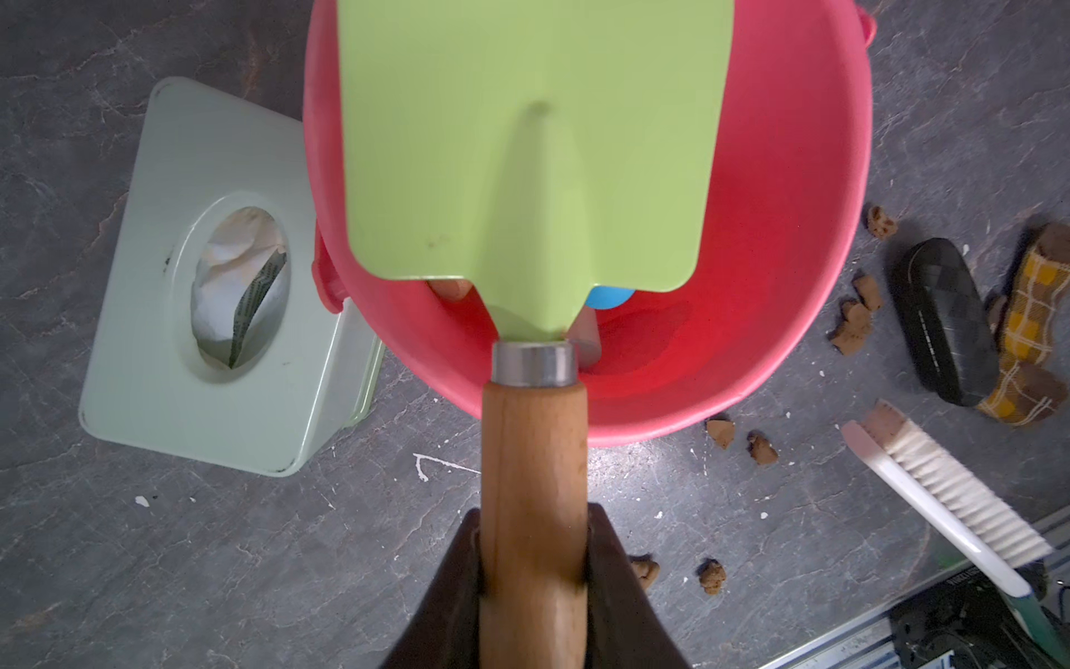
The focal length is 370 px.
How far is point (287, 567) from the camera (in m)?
0.304
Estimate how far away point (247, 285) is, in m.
0.196
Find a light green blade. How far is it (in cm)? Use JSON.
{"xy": [529, 119], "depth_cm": 6.8}
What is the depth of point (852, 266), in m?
0.361
